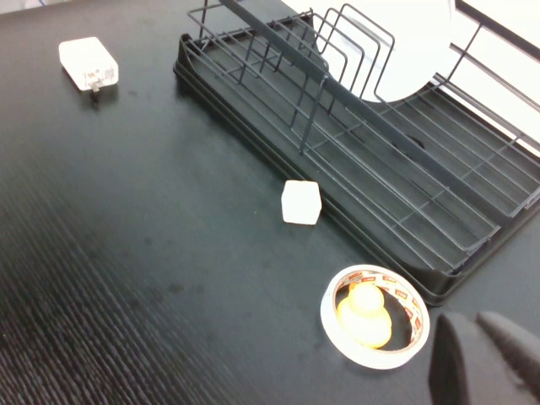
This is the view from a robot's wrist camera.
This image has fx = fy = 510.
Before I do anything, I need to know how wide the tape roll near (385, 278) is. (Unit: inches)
3.7 inches
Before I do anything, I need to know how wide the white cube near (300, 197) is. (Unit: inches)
1.6 inches
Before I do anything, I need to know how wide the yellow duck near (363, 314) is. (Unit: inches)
1.7 inches
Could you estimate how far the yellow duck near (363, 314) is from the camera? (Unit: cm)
44.5 centimetres
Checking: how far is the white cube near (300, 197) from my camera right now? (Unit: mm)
519 millimetres
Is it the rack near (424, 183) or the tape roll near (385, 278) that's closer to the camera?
the tape roll
